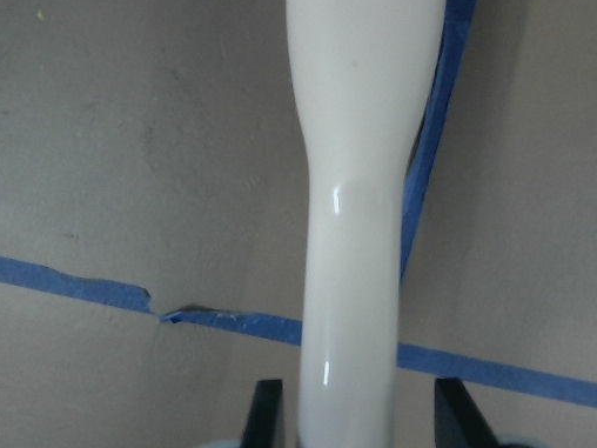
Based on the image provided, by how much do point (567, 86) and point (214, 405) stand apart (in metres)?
0.170

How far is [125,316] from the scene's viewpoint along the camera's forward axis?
0.672 feet

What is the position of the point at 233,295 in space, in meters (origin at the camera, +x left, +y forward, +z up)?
(0.024, 0.200, -0.026)

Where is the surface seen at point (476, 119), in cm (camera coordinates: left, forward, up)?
(-5.9, 17.8, 3.5)

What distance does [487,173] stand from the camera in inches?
7.19

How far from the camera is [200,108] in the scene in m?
0.184

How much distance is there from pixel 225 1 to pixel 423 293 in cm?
12.0

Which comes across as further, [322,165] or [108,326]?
[108,326]

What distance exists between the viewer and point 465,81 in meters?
0.176

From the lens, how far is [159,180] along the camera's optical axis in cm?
19.1

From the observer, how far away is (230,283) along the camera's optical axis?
199 millimetres

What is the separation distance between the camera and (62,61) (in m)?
0.183

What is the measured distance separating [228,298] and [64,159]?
7.5cm

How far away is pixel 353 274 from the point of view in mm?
133

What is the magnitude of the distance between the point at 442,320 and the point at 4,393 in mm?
171

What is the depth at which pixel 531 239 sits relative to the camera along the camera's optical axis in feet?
0.614

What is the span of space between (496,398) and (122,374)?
14.1 cm

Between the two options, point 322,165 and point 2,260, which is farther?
point 2,260

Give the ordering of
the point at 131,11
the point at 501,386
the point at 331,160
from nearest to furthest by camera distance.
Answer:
the point at 331,160
the point at 131,11
the point at 501,386

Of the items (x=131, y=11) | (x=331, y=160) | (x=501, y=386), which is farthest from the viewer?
(x=501, y=386)

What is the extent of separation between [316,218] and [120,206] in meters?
0.089

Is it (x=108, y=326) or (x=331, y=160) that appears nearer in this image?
(x=331, y=160)

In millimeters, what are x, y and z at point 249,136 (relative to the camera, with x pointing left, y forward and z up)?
(16, 185, 29)
